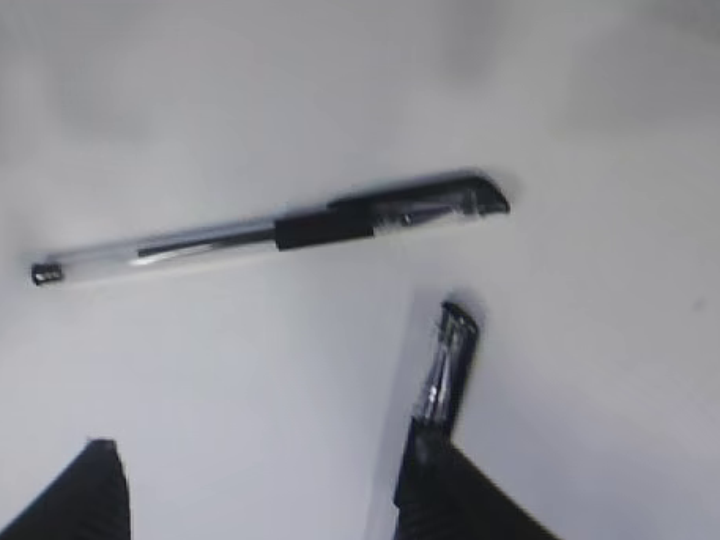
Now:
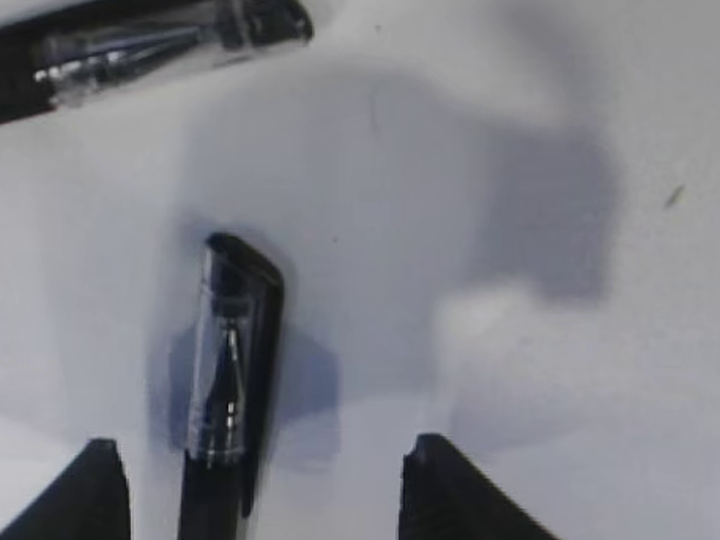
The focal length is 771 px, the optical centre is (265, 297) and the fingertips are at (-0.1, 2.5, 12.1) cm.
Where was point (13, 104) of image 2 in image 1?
[357, 233]
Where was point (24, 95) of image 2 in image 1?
[363, 229]
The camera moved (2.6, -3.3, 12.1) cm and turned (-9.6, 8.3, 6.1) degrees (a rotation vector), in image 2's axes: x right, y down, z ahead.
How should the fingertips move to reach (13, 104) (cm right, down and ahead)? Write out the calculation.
In image 1: (357, 233)
Lens distortion: small
Corrected for the turn = (357, 233) rotated by (9.6, -8.3, -6.1) degrees = (231, 97)
Disparity in x = 231 - 13 = 218 px
Pixels from centre = 231 - 265 = -34 px
Depth = (focal length × move right - pixels from centre × move ahead) / disparity = (771 × 2.6 - (-34) × 12.1) / 218 = (2004.6 - (-411.4)) / 218 = 2416 / 218 = 11.1 cm
Right of the camera = (x - centre x) × depth / focal length = (13 - 265) × 11.1 / 771 = -3.6 cm
Down from the camera = (y - centre y) × depth / focal length = (104 - 297) × 11.1 / 771 = -2.8 cm
From the fingertips = (right, down, depth) - fingertips = (-3.6, -2.8, 11.1) - (-0.1, 2.5, 12.1) = (-3.5, -5.3, -1.0) cm
Is that point where the fingertips would close? no
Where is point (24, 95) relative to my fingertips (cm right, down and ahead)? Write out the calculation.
In image 1: (363, 229)
Lens distortion: small
Corrected for the turn = (363, 229) rotated by (9.6, -8.3, -6.1) degrees = (237, 92)
Disparity in x = 237 - 24 = 213 px
Pixels from centre = 237 - 265 = -28 px
Depth = (focal length × move right - pixels from centre × move ahead) / disparity = (771 × 2.6 - (-28) × 12.1) / 213 = (2004.6 - (-338.8)) / 213 = 2343.4 / 213 = 11.0 cm
Right of the camera = (x - centre x) × depth / focal length = (24 - 265) × 11.0 / 771 = -3.4 cm
Down from the camera = (y - centre y) × depth / focal length = (95 - 297) × 11.0 / 771 = -2.9 cm
From the fingertips = (right, down, depth) - fingertips = (-3.4, -2.9, 11.0) - (-0.1, 2.5, 12.1) = (-3.3, -5.4, -1.1) cm
Is that point where the fingertips would close? no
